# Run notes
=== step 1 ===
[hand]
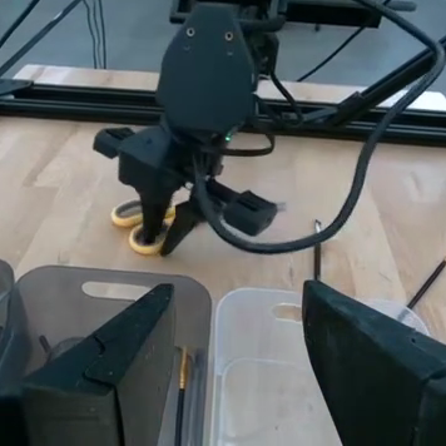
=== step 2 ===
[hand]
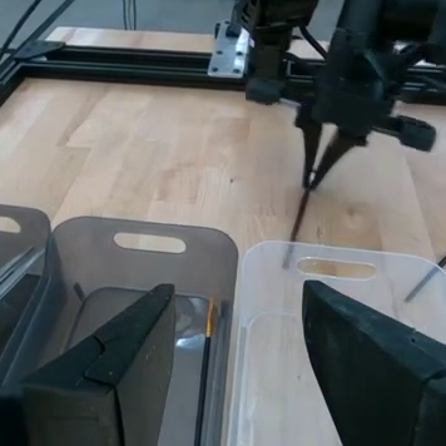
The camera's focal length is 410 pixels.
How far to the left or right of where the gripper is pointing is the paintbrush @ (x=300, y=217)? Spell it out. four inches to the right
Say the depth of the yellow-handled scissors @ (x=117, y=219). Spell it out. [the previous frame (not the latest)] seventeen inches
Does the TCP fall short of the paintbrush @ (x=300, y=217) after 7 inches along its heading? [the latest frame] yes
